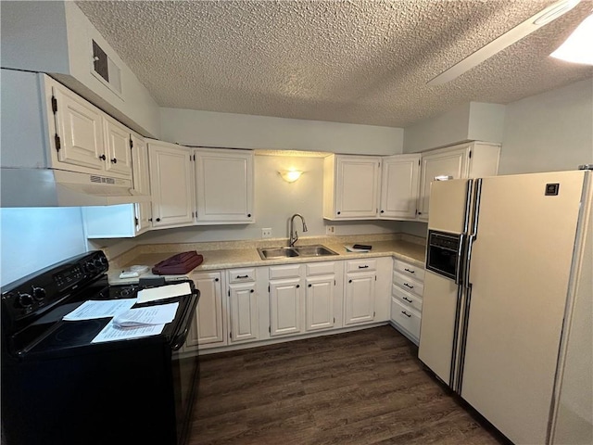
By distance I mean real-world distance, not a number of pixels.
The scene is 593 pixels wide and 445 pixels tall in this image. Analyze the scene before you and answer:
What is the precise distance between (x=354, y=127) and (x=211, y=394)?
3.04 m

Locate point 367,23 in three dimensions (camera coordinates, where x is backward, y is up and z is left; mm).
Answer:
(-1201, 986, -352)

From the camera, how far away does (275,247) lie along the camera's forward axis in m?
2.98

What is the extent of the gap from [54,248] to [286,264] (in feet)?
5.56

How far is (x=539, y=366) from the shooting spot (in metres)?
1.35

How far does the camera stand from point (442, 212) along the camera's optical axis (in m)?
1.92

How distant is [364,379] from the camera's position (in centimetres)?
208

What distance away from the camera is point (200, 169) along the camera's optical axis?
250cm

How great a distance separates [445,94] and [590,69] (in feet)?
2.73

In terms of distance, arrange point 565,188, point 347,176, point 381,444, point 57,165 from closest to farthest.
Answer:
point 57,165 < point 565,188 < point 381,444 < point 347,176

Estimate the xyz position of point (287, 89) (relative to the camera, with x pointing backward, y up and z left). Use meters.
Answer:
(-1.98, 1.09, 0.07)

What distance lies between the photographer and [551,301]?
129 cm

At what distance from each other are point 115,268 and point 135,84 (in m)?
1.45

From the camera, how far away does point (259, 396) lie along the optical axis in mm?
1907

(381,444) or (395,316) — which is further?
(395,316)

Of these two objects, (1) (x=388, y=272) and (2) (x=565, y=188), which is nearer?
(2) (x=565, y=188)

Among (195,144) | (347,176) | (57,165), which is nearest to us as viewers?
(57,165)

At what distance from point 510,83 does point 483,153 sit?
0.61 metres

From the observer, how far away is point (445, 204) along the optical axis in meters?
1.89

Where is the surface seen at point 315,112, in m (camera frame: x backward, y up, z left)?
(-2.53, 1.15, -0.20)

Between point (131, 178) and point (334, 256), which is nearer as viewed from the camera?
point (131, 178)

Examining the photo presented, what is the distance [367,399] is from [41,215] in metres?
2.45

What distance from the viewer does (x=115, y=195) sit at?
129 centimetres
